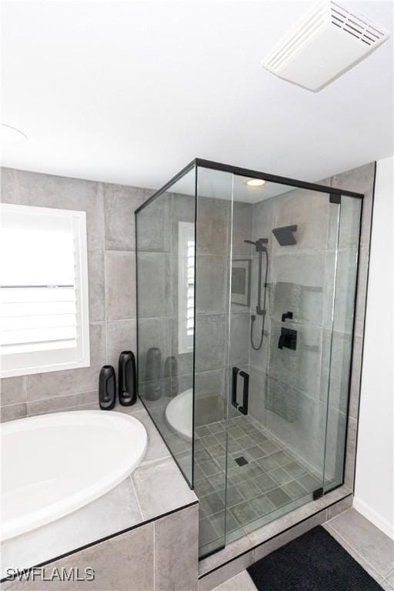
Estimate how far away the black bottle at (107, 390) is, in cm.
226.4
